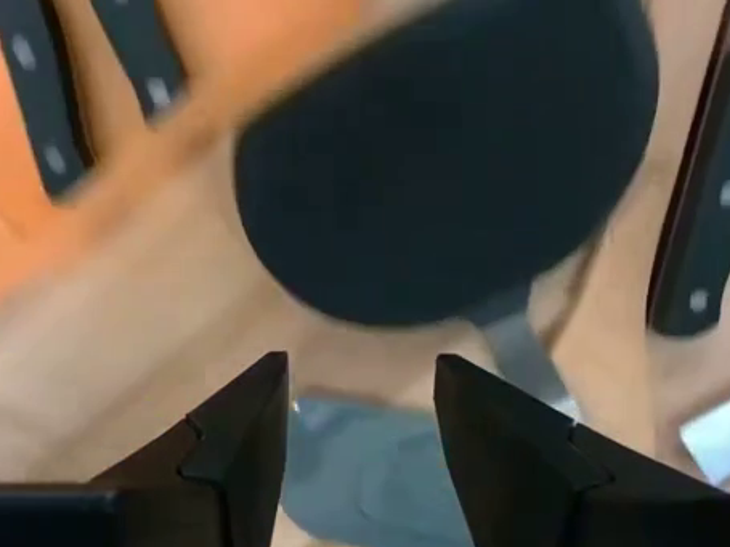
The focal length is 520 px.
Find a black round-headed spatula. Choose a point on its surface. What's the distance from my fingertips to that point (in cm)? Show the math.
Where the fingertips would meet: pixel (359, 384), depth ≈ 11.0 cm
Black round-headed spatula: pixel (453, 153), depth ≈ 16.1 cm
Forward = object depth - fingertip depth = 16.1 - 11.0 = 5.1 cm
Right of the fingertips ≈ 3.4 cm
Down from the fingertips ≈ -6.3 cm
Straight-line distance = √(forward² + right² + down²) = √(5.1² + 3.4² + (-6.3)²) = 8.8 cm
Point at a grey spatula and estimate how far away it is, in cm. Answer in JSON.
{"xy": [381, 465], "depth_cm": 21.7}
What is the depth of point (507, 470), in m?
0.071
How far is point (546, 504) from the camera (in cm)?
6.2
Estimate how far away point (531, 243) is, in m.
0.185
